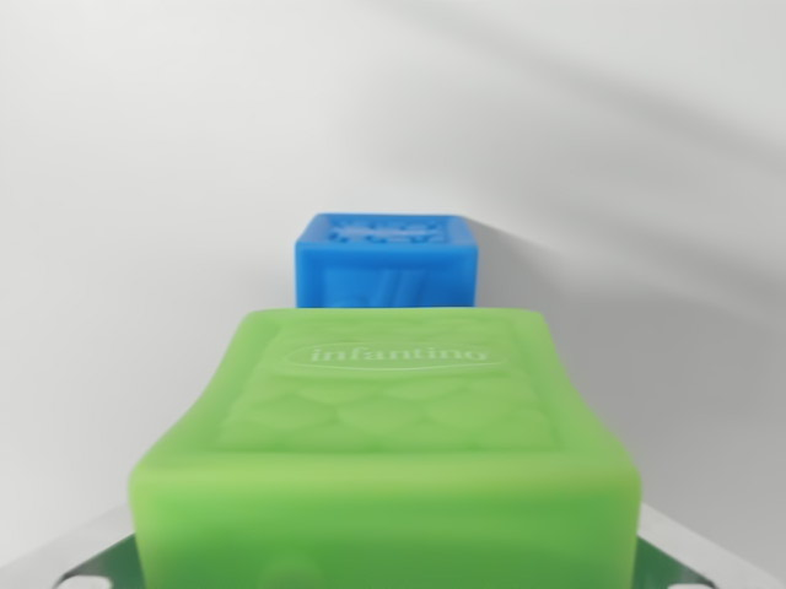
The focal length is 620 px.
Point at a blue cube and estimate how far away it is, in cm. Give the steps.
Location: (359, 260)
Edge pixels: (296, 260), (477, 260)
Span in pixels = 477 - 296 = 181 px
Real span ≈ 5.1 cm
Distance = focal length · real span / span in pixels = 620 · 5.1 / 181 = 17.5 cm
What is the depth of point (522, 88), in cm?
21.2
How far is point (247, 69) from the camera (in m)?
0.210
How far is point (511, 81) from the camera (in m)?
0.212
